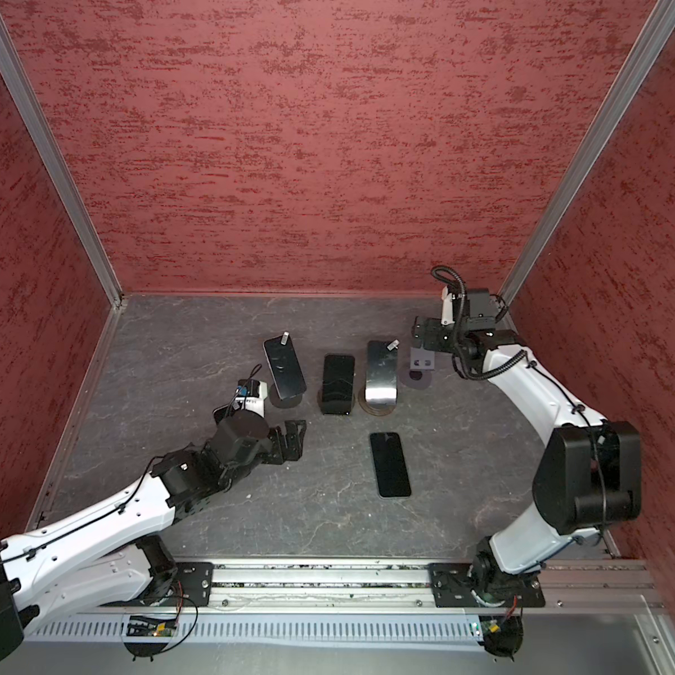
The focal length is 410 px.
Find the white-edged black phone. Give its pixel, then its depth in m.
(394, 481), 0.873 m
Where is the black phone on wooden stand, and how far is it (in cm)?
(338, 377), 94.4 cm
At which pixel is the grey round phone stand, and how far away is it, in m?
(275, 398), 0.953 m
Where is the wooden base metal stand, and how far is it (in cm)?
(379, 407), 98.6 cm
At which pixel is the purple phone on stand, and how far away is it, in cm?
(283, 361), 96.2 cm
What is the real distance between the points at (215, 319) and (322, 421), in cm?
43.8
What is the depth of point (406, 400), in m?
1.012
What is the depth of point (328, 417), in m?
0.976
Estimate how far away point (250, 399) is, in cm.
68.0
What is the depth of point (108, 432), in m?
0.951
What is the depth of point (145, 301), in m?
1.224
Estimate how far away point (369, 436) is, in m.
0.945
